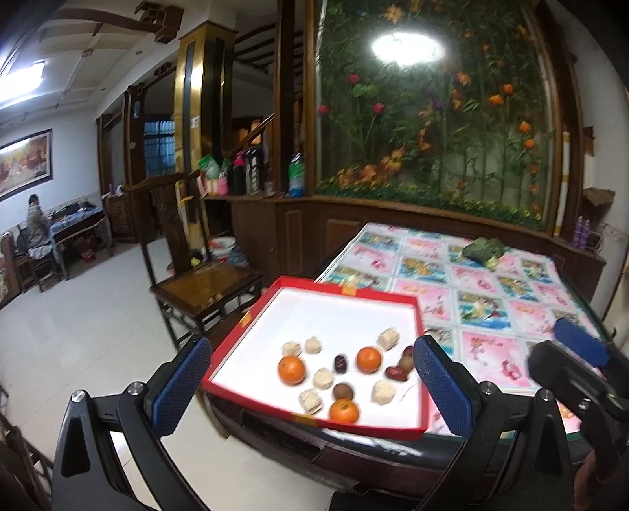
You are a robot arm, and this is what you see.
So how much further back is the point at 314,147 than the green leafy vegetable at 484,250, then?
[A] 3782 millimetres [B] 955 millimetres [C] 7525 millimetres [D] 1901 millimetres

B

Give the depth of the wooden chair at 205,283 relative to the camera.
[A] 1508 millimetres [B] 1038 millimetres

B

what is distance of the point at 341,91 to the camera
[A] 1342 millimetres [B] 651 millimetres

A

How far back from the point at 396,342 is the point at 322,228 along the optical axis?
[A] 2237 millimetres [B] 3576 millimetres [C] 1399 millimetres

C

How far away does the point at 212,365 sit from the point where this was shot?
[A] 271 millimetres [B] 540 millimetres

A

